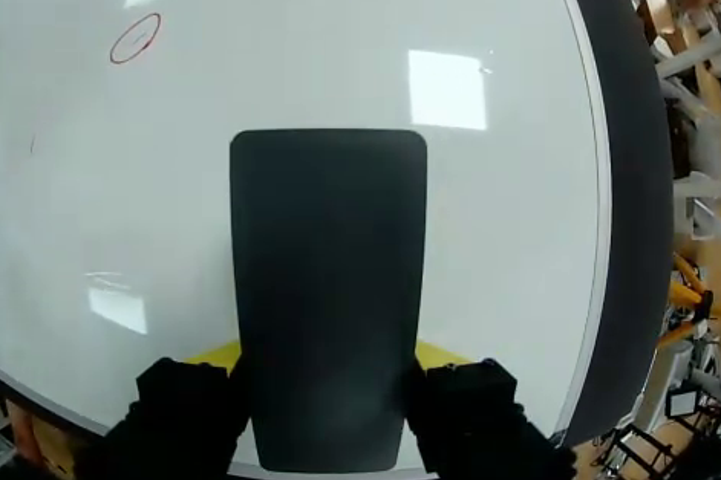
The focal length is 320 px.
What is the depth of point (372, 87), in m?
0.172
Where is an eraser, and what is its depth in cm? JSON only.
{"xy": [329, 297], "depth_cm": 8.0}
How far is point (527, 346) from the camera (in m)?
0.173
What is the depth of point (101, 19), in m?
0.175
